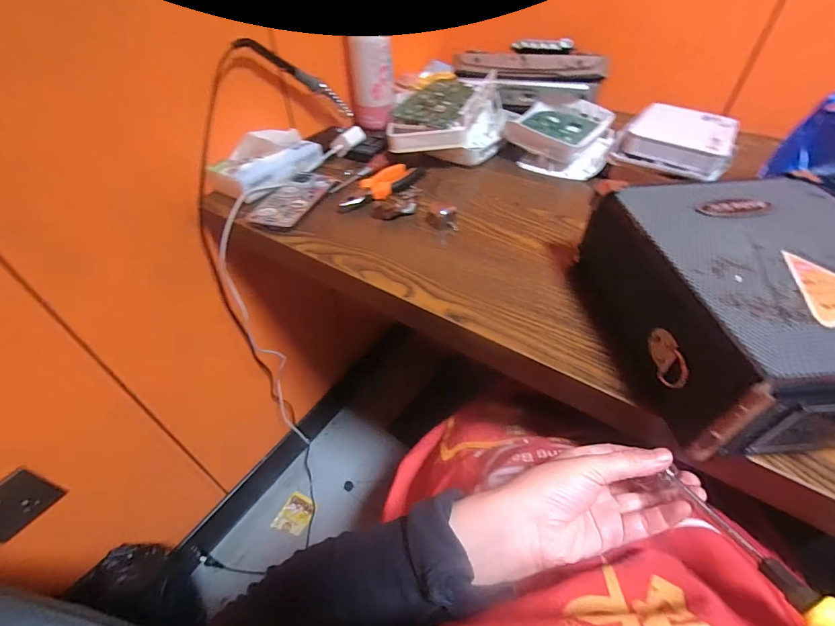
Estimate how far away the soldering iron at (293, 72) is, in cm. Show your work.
Opposite edges: (233, 40), (353, 113)
True size across the line of sight ≈ 22.0 cm
Size in the image = sqrt((353 - 233)^2 + (113 - 40)^2) = 140 px
Focal length ≈ 390 px
Distance from the camera = focal length * true size / size in the image = 390 * 22.0 / 140 = 61.3 cm
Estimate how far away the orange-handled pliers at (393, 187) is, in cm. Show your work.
Opposite edges: (340, 211), (426, 170)
True size across the line of sight ≈ 14.0 cm
Size in the image = sqrt((426 - 340)^2 + (211 - 170)^2) = 95 px
Distance from the camera = focal length * true size / size in the image = 390 * 14.0 / 95 = 57.5 cm
